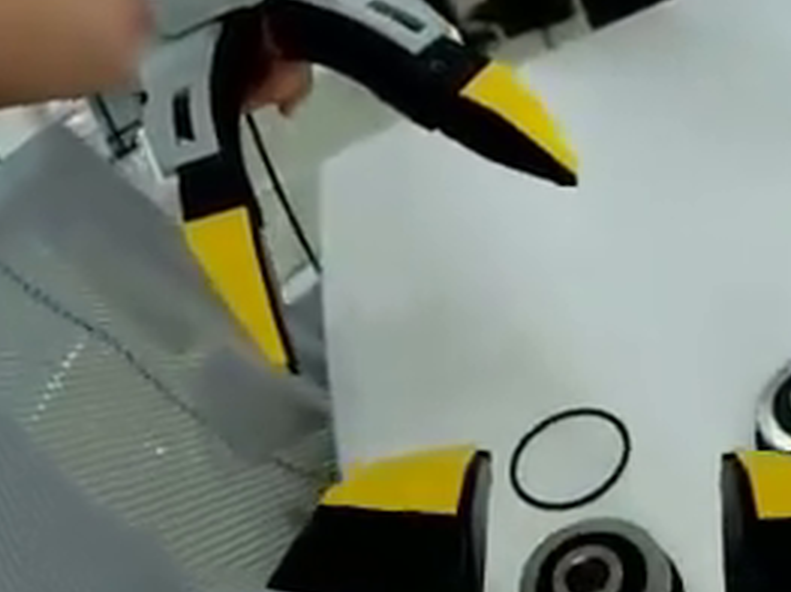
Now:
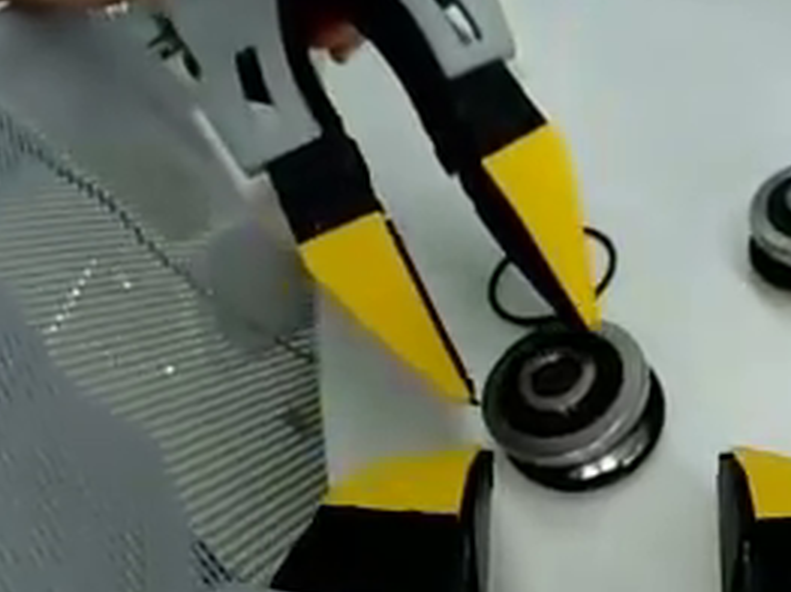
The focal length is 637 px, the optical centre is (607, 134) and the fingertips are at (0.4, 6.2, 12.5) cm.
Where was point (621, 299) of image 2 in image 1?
[633, 481]
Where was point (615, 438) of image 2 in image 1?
out of view
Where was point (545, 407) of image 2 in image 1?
out of view
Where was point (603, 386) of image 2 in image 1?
[630, 586]
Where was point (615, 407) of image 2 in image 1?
out of view
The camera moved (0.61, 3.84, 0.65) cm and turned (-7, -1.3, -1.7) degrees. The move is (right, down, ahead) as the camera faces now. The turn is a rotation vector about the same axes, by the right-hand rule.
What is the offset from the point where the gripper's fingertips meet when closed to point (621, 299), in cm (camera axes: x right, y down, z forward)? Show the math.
Same point in image 1: (633, 481)
Lens distortion: too large to triangulate
Depth ≈ 18.4 cm
Right of the camera = (x − centre x) × depth / focal length = (621 − 607) × 18.4 / 637 = 0.4 cm
Down from the camera = (y − centre y) × depth / focal length = (299 − 134) × 18.4 / 637 = 4.8 cm
From the fingertips = (right, down, depth) − fingertips = (0.4, 4.8, 18.4) − (0.4, 6.2, 12.5) = (0.0, -1.4, 5.9) cm
Between the fingers? no
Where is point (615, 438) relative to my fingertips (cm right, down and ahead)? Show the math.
Same point in image 1: out of view, so can't triangulate
Depth ≈ 12.9 cm
Right of the camera ≈ 0.2 cm
Down from the camera ≈ 6.7 cm
From the fingertips = (right, down, depth) − fingertips = (0.2, 6.7, 12.9) − (0.4, 6.2, 12.5) = (-0.2, 0.5, 0.4) cm
Between the fingers? yes
